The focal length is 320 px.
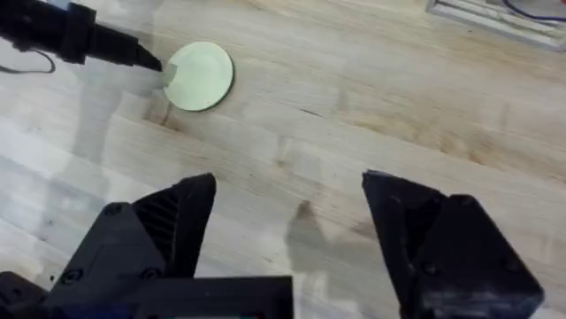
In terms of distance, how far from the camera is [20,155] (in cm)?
53.9

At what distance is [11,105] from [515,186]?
79.0 cm

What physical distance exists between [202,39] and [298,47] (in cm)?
16.0

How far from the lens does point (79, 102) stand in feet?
1.772

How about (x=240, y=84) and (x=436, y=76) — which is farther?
(x=240, y=84)

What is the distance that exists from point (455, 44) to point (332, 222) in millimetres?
298

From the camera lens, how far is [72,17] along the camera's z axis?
1.232 feet

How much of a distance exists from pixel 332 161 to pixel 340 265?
0.135 m

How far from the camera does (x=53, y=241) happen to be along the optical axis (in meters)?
0.493

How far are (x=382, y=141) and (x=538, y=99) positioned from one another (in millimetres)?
200

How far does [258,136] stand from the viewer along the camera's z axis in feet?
1.541

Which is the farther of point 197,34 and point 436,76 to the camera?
point 197,34

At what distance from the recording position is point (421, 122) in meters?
0.432

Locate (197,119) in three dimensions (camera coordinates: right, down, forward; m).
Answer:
(-0.136, -0.054, 0.493)

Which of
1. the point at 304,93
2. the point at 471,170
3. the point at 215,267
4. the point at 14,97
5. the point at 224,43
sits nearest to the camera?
the point at 471,170

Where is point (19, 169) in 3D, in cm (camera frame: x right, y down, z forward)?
(-44.2, 2.5, 53.3)

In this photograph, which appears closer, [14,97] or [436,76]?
[436,76]

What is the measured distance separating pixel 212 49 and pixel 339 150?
0.833 feet

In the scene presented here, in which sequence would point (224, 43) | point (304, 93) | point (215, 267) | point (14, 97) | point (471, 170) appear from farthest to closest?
point (14, 97), point (224, 43), point (304, 93), point (215, 267), point (471, 170)

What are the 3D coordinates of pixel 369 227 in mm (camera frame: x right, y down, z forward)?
(106, 93, 416)

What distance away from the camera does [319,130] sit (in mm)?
455

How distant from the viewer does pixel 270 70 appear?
489mm

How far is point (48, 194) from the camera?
1.683ft
